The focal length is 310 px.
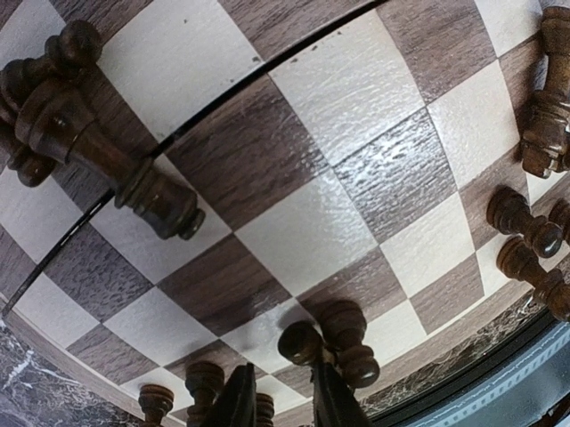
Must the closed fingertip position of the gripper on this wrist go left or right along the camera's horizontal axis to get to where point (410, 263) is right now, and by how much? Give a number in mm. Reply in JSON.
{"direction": "right", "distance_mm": 41}

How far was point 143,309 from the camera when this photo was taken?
8.9 centimetres

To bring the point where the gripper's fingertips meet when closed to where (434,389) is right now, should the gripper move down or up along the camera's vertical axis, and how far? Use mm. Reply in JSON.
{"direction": "down", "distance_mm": 80}

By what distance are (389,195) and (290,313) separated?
4.9cm

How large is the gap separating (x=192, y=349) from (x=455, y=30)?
13.0 cm

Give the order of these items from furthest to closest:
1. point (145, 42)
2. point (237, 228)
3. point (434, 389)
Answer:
point (434, 389) > point (237, 228) > point (145, 42)

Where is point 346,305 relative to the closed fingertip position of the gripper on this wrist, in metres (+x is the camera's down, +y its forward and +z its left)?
(-0.024, 0.004, -0.020)

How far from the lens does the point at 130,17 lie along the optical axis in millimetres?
54

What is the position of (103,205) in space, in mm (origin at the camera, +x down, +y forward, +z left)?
(-2, 73, 46)

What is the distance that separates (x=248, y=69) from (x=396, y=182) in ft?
0.159

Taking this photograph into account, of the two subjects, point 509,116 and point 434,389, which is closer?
point 509,116

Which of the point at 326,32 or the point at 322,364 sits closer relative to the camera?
the point at 326,32

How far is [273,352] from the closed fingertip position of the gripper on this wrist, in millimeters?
13

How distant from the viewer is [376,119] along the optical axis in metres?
0.071

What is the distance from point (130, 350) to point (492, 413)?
1.281ft

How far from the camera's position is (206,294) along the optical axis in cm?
8.9

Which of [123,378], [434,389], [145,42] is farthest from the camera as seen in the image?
[434,389]

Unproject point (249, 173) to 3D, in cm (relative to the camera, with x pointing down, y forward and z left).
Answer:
(-1.0, 7.4, 0.7)

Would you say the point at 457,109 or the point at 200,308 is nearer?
the point at 457,109

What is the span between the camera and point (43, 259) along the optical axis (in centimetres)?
7.7

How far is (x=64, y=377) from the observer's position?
0.144 meters

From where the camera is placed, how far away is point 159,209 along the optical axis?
0.063 meters

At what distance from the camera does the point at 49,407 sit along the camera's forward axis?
0.536 ft

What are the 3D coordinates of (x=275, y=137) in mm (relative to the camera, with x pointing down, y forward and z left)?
(-18, 70, 0)

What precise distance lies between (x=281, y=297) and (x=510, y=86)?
0.098 meters

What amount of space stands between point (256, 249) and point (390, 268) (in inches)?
1.72

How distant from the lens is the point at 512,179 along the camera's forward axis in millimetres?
83
